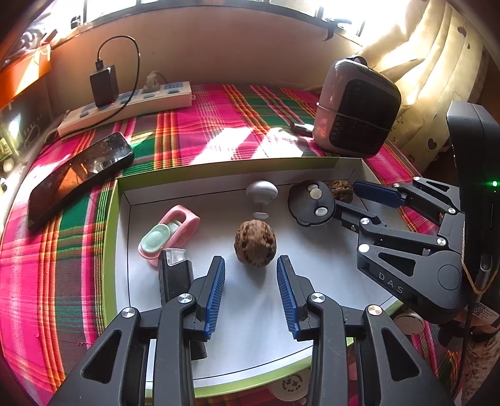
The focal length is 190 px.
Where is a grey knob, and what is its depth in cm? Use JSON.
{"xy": [262, 192], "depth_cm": 14.9}
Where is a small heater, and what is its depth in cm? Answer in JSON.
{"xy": [356, 108], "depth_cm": 18.0}
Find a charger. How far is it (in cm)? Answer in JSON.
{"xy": [125, 103], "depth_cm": 21.5}
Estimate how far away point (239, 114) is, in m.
0.27
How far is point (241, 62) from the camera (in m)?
0.34
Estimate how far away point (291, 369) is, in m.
0.07
